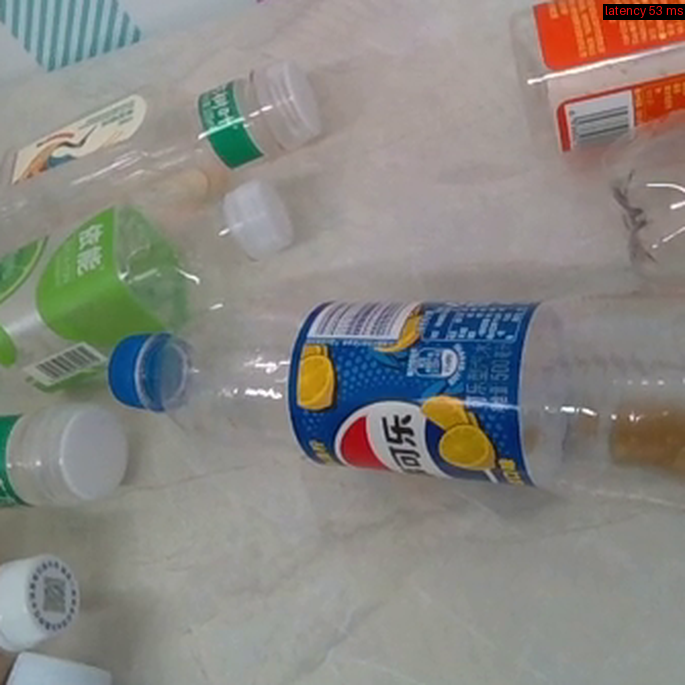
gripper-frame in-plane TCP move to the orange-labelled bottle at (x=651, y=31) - 4 inches to the right, 1 inch up.
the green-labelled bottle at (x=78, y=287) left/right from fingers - 5 inches to the left.
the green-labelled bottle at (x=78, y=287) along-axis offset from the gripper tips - 9 inches.
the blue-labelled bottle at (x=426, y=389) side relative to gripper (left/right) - Right.
